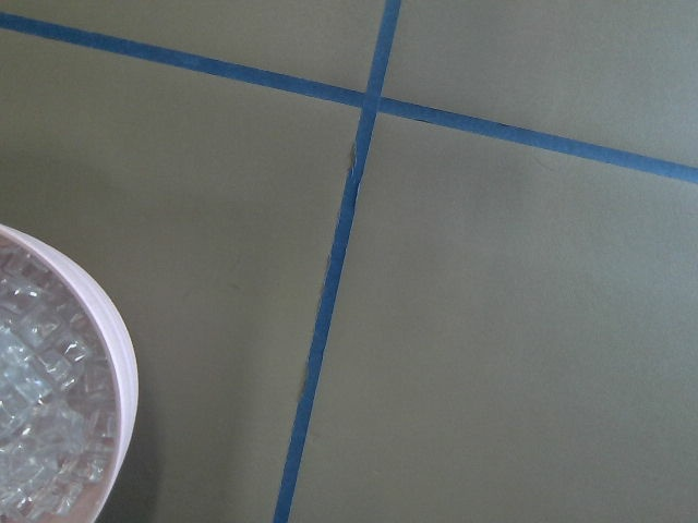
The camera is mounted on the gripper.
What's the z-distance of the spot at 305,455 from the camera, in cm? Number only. 34.4
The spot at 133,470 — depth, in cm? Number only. 34.1
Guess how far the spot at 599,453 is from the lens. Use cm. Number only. 35.1
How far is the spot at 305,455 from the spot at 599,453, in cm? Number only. 20.4
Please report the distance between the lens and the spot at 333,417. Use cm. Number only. 34.4
